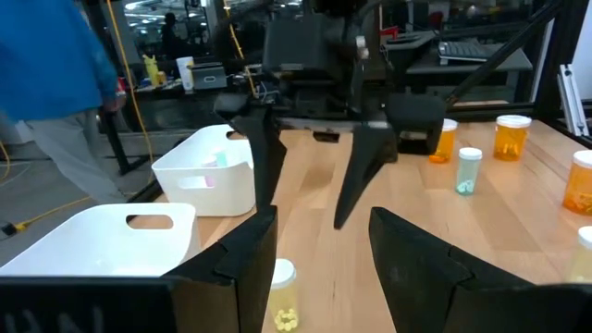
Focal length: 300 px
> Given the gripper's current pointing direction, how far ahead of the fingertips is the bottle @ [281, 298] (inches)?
Approx. 3.9 inches.
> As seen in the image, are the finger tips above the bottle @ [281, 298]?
Yes.
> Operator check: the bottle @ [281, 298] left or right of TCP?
It's left for the bottle @ [281, 298].
